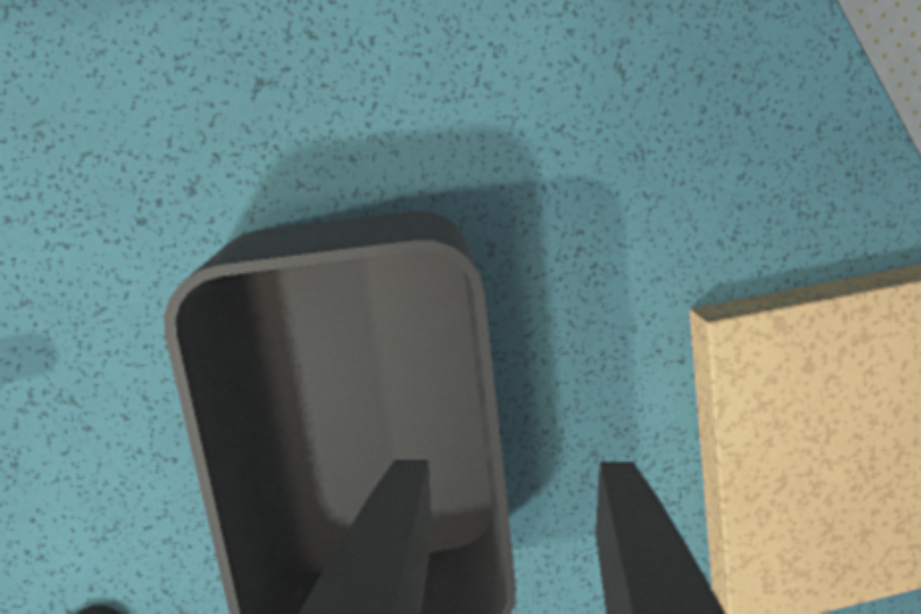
1. To center the gripper on the bin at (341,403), go left or right?
[A] left
[B] right
[A] left
2. How far off is point (716,171) from whoever took this picture?
[A] 29.1 centimeters
[B] 45.7 centimeters
[A] 29.1 centimeters
3. The box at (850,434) — how far ahead of the fingertips along the approach axis?
[A] 16.6 centimeters
[B] 8.3 centimeters
[C] 4.2 centimeters
[A] 16.6 centimeters
4. What left/right and up/down correction puts point (716,171) dead ahead of the jaws?
[A] 8.9 centimeters left, 1.4 centimeters up
[B] 8.9 centimeters right, 1.4 centimeters up
[B] 8.9 centimeters right, 1.4 centimeters up
